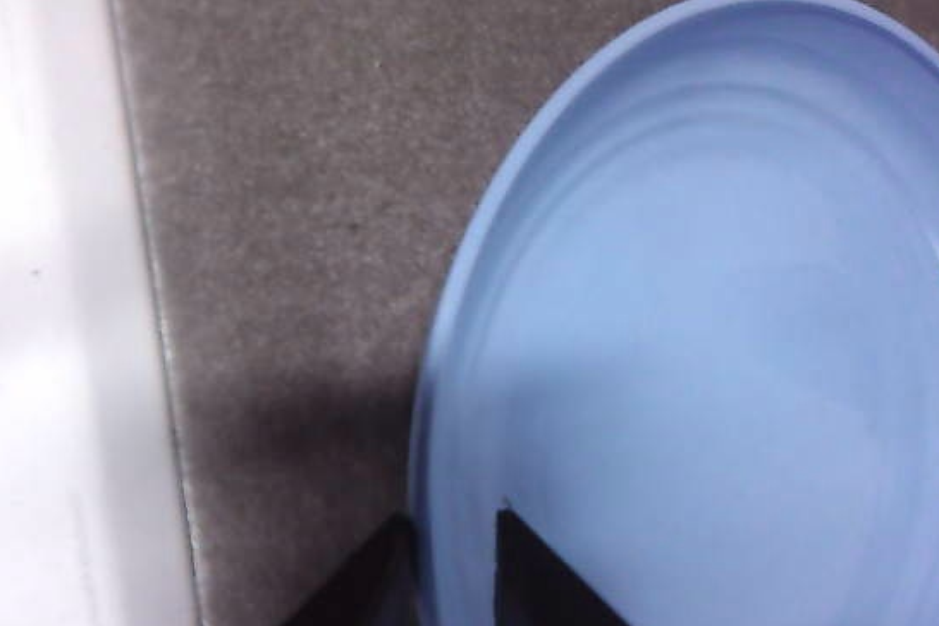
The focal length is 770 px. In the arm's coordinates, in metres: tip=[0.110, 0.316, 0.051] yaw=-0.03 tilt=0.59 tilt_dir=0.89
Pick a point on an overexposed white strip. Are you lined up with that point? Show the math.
Overexposed white strip: at (7, 324)
Spot straight below the gripper: (430, 529)
Offset right in the picture ≈ -0.067 m
Offset up in the picture ≈ 0.033 m
Picture right, in the arm's axes = (cos(yaw), sin(yaw)) = (cos(-0.03), sin(-0.03)) = (1.000, -0.030)
Picture up, in the arm's axes = (-sin(yaw), cos(yaw)) = (0.030, 1.000)
Move = offset right * picture right + offset up * picture up = -0.067 * (1.000, -0.030) + 0.033 * (0.030, 1.000) = (-0.066, 0.035) m
Target = tip + move = (0.110, 0.316) + (-0.066, 0.035) = (0.044, 0.351) m
Length of the move = sqrt((-0.066)^2 + 0.035^2) = 0.075 m
Lined up (within 0.02 m)? 0.075 >= 0.02, so no
